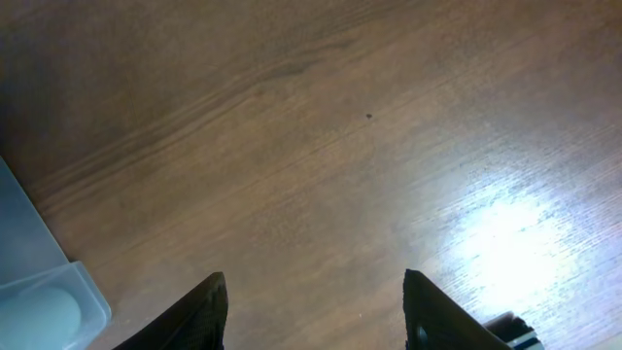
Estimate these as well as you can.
hand lateral shift for the container located at (28, 282) = left: 288 millimeters
remaining stroke from fingertips to the container located at (28, 282) = 172 millimeters
